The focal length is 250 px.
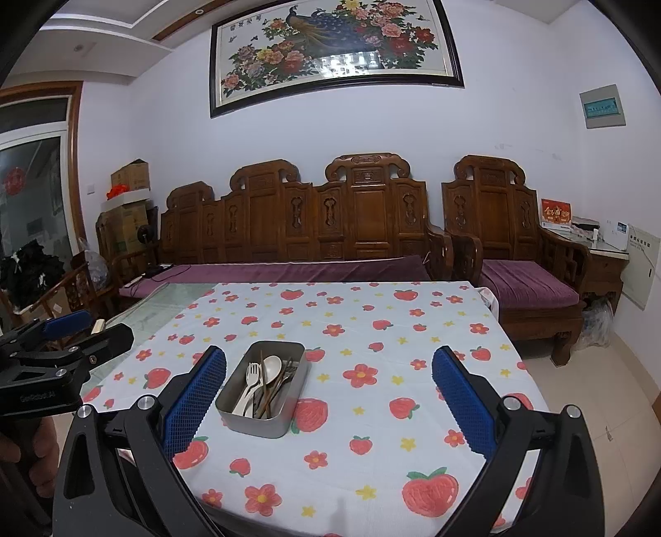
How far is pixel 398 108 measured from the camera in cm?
128.0

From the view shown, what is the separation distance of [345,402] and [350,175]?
4.470ft

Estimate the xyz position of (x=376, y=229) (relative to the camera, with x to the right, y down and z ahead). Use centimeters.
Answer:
(28.1, -29.2, 148.6)

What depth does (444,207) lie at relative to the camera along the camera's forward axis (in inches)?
54.87

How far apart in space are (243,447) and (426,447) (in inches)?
11.40

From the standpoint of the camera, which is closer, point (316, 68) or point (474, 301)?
point (474, 301)

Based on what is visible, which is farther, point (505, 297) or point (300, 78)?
point (300, 78)

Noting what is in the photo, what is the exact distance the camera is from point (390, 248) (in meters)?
1.478

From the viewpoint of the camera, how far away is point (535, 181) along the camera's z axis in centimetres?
118.5

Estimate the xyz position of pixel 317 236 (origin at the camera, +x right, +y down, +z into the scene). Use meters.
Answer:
(-0.069, -0.265, 1.569)

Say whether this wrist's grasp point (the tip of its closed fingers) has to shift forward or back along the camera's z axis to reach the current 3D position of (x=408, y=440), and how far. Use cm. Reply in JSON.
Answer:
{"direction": "forward", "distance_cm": 19.3}

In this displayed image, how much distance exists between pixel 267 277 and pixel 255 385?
0.960 metres

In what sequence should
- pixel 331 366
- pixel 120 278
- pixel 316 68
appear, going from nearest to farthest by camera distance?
pixel 331 366, pixel 316 68, pixel 120 278

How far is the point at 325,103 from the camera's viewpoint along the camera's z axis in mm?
1358

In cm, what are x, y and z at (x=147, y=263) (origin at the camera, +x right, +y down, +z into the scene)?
(-151.0, -12.8, 172.1)

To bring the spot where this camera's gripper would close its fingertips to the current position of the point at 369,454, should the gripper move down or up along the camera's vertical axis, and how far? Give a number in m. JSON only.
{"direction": "down", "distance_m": 0.226}

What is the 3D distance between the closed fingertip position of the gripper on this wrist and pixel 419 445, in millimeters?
316

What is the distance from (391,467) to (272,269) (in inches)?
51.87

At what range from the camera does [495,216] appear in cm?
129.9

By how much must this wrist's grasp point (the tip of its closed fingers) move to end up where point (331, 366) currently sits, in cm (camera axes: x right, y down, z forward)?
(0.4, 14.9, 39.0)

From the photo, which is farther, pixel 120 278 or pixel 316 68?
pixel 120 278

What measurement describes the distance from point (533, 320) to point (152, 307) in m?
1.620

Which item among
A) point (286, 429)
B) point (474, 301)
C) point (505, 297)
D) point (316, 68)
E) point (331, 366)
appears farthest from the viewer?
point (316, 68)

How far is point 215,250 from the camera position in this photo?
69.00 inches

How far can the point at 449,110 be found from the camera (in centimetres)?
120.5

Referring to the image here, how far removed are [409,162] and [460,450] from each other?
150.3 cm

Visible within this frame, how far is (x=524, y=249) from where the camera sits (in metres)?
1.256
